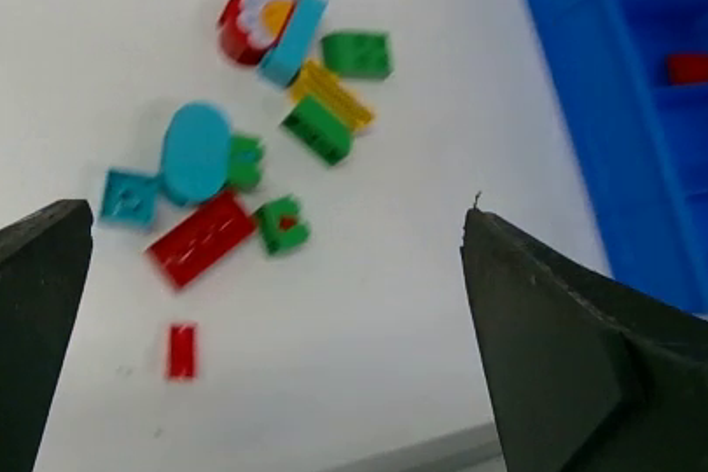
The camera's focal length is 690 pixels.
Are my fingertips within 20 cm of the yellow brick @ [313, 81]?
1) No 2) Yes
1
